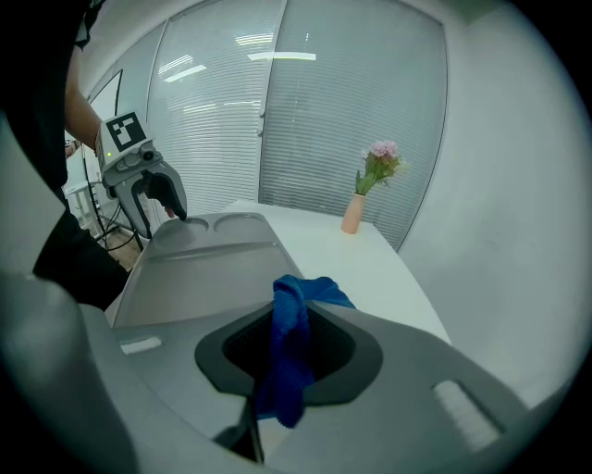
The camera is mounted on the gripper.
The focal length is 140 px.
Q: depth of the surface at column 266, row 207
A: Around 54.2 cm.
Q: Of the surface at column 386, row 316 and the surface at column 220, row 180, which one is farther from the camera?
A: The surface at column 220, row 180.
Q: What distance separates the surface at column 174, row 186 from the camera?
A: Around 18.4 cm.
Q: Roughly how far is the surface at column 281, row 119 from the surface at column 174, row 186 in the actual scene?
A: Around 69.9 cm.
Q: between the surface at column 273, row 217 and the surface at column 281, row 119 which is further from camera
A: The surface at column 281, row 119.
Q: How far is the surface at column 343, row 113 from me, looking through this camera?
A: Around 57.6 cm.
Q: Distance from the surface at column 220, row 180 to the surface at column 273, row 217?
A: Around 60.4 cm.
Q: what's the real distance the surface at column 386, row 316 to the surface at column 343, row 113
A: Around 85.5 cm.
